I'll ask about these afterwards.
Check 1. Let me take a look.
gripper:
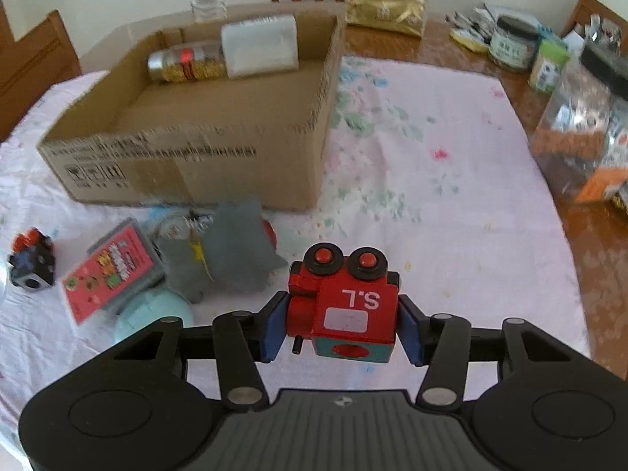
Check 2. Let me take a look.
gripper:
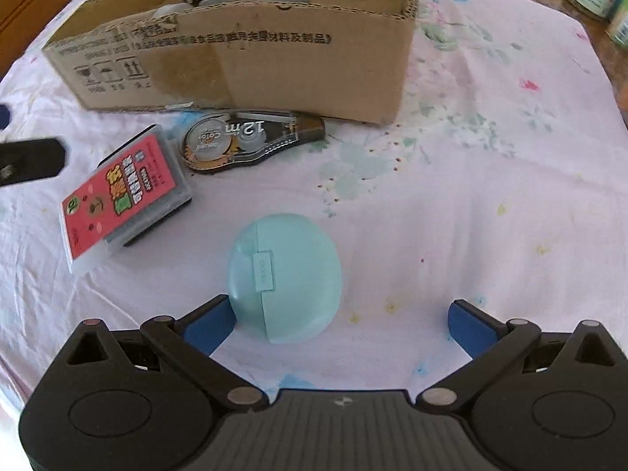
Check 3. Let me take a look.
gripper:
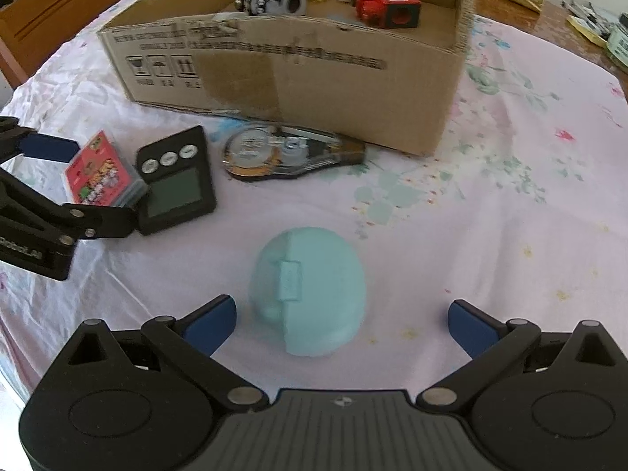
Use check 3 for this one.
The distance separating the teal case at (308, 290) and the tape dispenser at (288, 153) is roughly 3.4 inches.
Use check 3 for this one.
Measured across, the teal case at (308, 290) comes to 1.9 inches.
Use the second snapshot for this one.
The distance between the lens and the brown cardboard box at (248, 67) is 6.0 inches.
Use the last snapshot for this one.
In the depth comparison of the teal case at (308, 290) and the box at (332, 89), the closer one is the teal case.
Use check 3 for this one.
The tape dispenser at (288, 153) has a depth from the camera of 7.2 inches.
